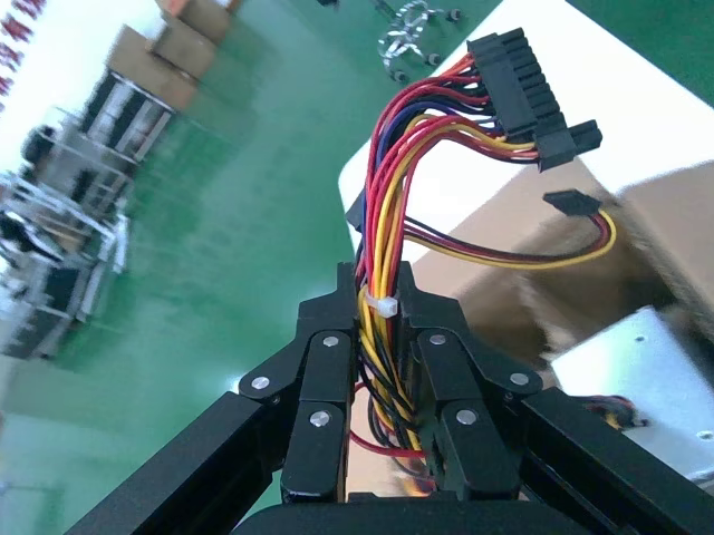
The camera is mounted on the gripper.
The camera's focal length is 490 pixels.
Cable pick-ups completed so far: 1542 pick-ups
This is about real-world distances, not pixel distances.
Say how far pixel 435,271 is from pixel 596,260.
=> Straight line: 14.0cm.
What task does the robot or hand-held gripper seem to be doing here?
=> It seems to be lifting or handling a bundle of wires with connectors near a cardboard box.
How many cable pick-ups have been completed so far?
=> So far, 1542 pick-ups have been completed.
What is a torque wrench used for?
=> A torque wrench is used to tighten a nut or bolt to a specific torque.
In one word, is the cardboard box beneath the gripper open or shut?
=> Open
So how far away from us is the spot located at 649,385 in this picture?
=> 30.5cm from the camera.
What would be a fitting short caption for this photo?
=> Gripper holding a colourful cable bundle
